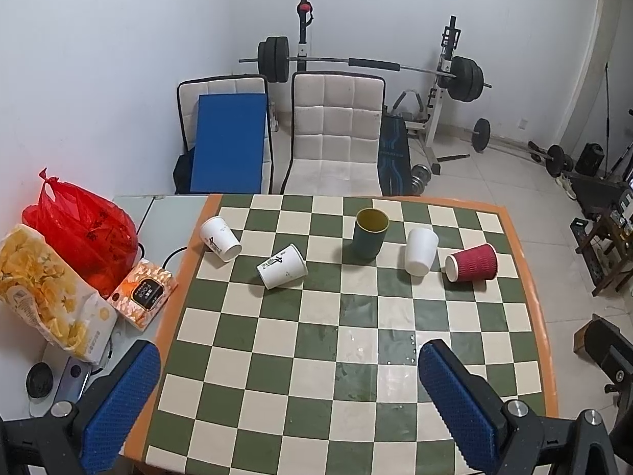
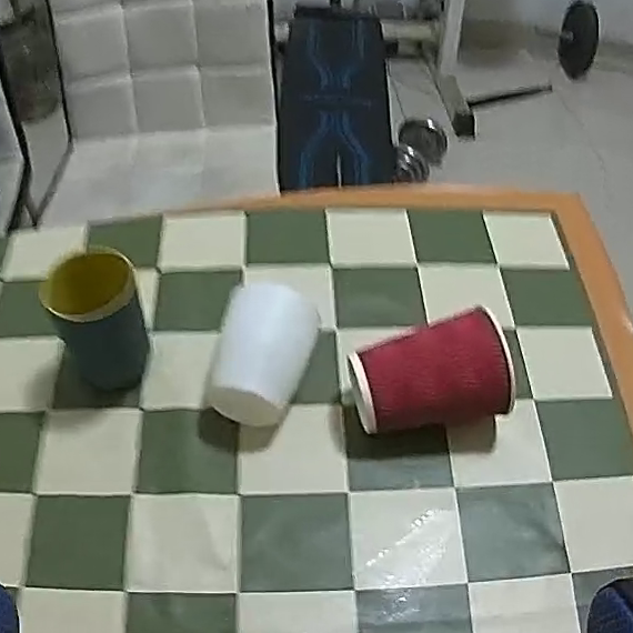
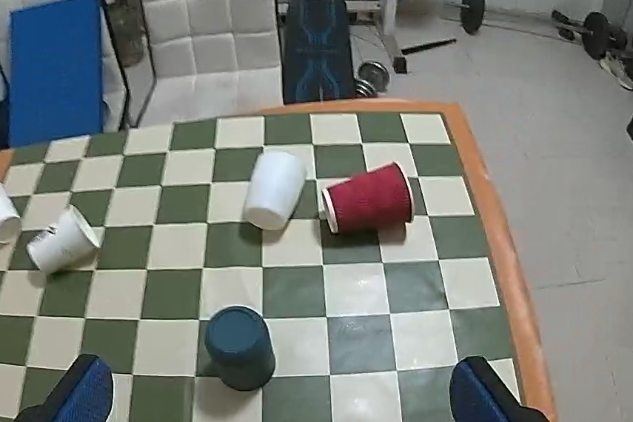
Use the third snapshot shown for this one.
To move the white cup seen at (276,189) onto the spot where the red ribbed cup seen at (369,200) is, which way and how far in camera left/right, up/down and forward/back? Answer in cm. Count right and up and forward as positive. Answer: [12.7, -1.7, -3.0]
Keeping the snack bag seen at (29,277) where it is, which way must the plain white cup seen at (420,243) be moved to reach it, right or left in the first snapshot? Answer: left
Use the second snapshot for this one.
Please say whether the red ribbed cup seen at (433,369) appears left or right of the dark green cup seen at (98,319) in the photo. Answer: right
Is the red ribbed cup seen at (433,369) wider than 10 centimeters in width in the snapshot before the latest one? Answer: No
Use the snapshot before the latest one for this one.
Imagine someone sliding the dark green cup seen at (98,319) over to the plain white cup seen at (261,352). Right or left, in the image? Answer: right
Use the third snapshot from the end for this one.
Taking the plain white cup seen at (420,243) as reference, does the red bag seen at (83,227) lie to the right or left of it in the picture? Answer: left
